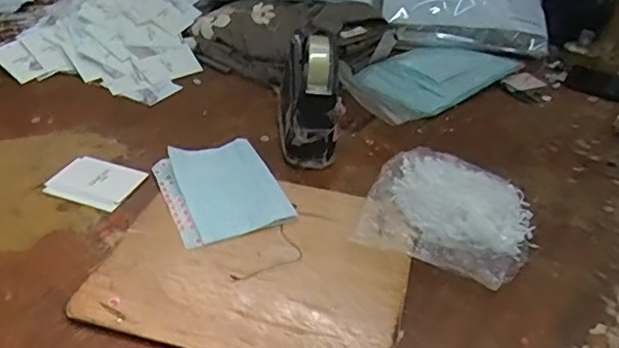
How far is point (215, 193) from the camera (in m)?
0.63
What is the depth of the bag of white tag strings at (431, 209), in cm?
61.2
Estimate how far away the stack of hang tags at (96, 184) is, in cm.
65.5
